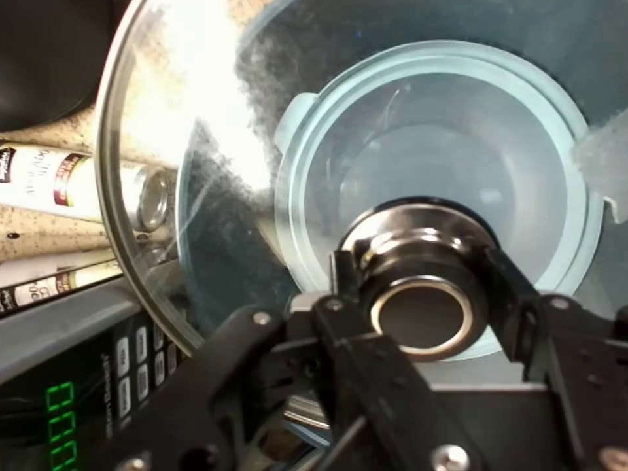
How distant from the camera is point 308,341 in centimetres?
11.8

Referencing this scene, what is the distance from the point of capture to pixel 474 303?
6.31 inches

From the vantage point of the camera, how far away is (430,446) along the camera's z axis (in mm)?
70

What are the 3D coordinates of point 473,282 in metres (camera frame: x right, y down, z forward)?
(0.054, 0.016, 0.161)

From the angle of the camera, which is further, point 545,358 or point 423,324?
point 423,324

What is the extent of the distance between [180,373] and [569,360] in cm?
7.8

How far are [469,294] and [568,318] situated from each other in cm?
4.3

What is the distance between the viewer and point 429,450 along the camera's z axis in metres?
0.069

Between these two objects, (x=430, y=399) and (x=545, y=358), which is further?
(x=545, y=358)

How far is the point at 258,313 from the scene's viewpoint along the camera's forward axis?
0.119 meters

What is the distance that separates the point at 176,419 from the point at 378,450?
0.036 m

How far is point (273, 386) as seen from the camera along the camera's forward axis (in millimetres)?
116

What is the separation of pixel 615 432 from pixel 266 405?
74 millimetres

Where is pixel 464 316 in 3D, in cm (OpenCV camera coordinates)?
(5.1, 2.8, 16.2)

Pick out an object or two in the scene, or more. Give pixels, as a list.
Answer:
- dish (455, 147)

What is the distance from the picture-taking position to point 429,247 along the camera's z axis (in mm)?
167

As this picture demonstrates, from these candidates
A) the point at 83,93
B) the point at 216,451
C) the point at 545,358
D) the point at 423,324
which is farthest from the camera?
the point at 83,93

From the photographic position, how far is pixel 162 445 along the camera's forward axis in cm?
8.0
